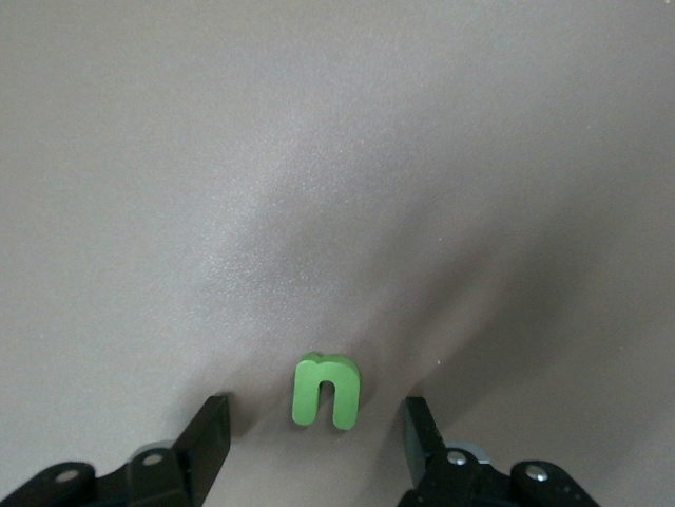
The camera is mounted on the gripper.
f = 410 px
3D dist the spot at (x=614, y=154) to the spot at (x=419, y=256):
7.6cm
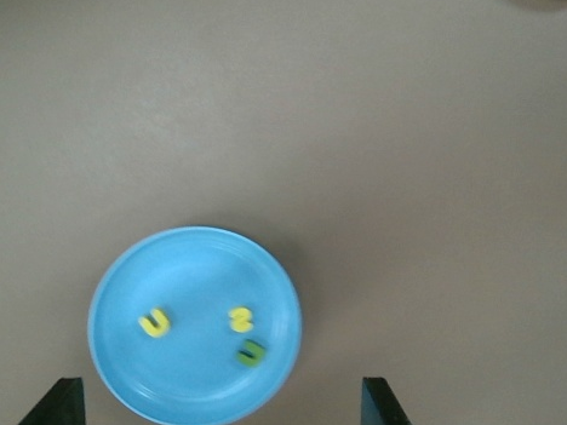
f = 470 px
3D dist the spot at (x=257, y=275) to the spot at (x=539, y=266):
31.1cm
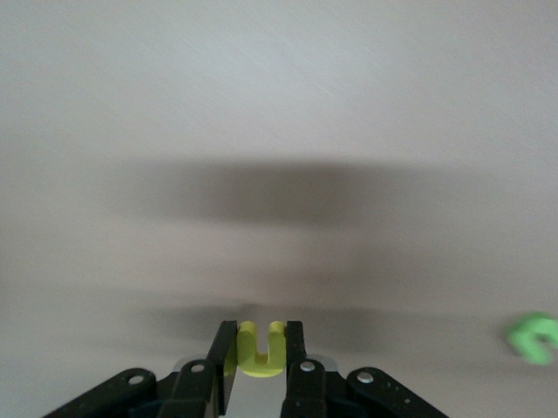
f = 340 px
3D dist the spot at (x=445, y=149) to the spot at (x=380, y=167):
3.1cm
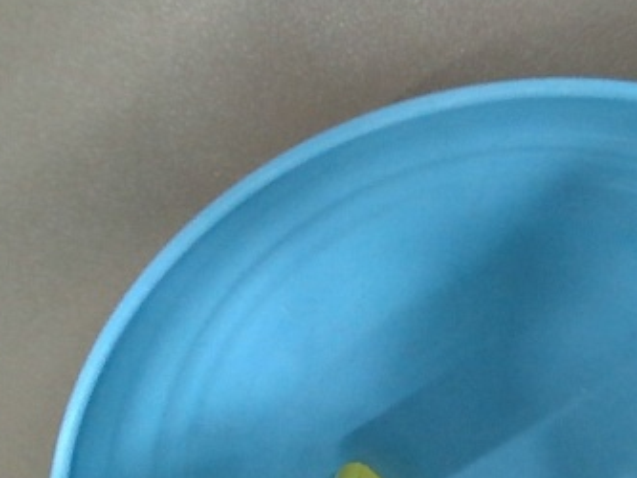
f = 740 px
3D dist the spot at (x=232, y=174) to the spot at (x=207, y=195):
0.7cm
